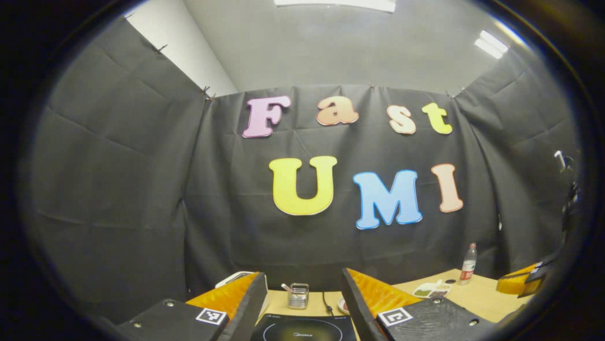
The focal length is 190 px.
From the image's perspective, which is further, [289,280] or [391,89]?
[391,89]

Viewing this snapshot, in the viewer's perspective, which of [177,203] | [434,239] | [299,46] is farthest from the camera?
[299,46]

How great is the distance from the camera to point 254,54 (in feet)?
6.441

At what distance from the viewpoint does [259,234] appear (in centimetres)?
86.9

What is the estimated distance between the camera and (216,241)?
0.857 metres

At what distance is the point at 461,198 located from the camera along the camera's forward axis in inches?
31.44

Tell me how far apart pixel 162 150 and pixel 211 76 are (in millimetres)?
1556

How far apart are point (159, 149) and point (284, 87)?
99.4 cm

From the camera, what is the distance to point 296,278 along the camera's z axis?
76.8 cm

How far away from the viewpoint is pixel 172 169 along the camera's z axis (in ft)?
2.773

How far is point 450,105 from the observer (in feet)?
3.713

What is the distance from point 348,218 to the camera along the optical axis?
2.843 ft

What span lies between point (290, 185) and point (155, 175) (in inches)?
28.54

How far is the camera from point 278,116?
1150 millimetres

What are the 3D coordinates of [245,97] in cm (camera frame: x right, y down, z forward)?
(-43.0, -63.6, 126.1)

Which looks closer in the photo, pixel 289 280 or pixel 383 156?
pixel 289 280

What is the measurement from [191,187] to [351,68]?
2.409m

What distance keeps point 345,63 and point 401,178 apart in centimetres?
200.6

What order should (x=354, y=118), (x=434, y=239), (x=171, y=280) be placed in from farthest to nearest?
1. (x=354, y=118)
2. (x=434, y=239)
3. (x=171, y=280)

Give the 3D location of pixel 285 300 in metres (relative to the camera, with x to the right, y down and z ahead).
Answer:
(-0.080, 0.651, 0.626)

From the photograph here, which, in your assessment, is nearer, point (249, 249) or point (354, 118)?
point (249, 249)

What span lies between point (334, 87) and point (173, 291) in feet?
5.801

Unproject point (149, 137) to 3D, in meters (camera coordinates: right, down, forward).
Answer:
(-0.797, -0.210, 0.701)
